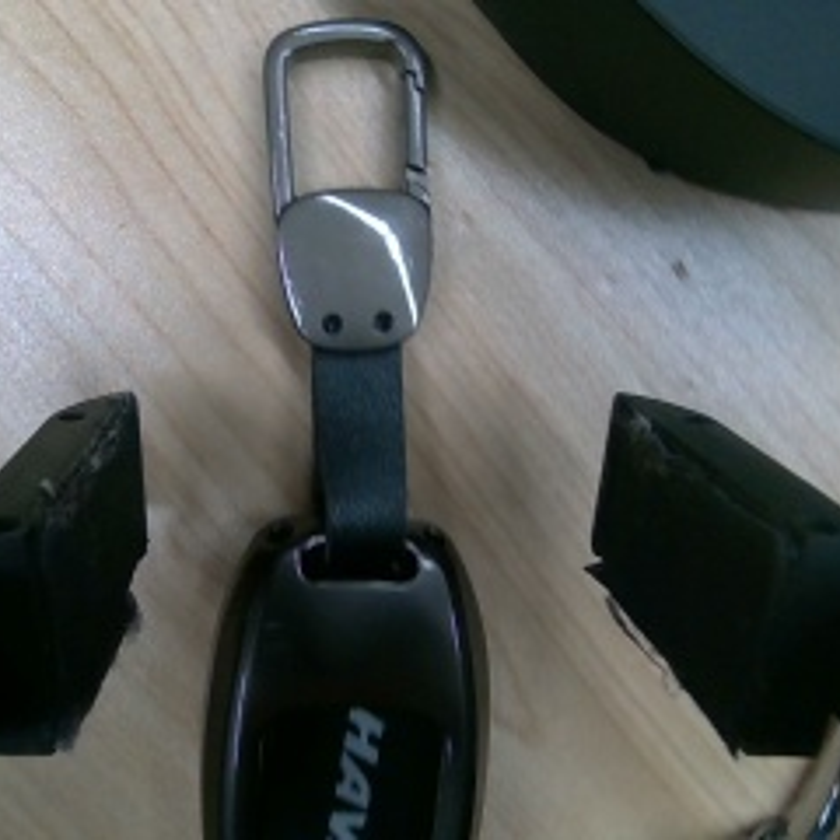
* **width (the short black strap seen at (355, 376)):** 0.4 inches
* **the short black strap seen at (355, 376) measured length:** 1.0 inches
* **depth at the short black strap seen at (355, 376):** 3.6 inches
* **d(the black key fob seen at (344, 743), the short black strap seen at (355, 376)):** 1.7 inches
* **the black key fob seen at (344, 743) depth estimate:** 3.5 inches
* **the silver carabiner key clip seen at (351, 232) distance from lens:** 3.9 inches
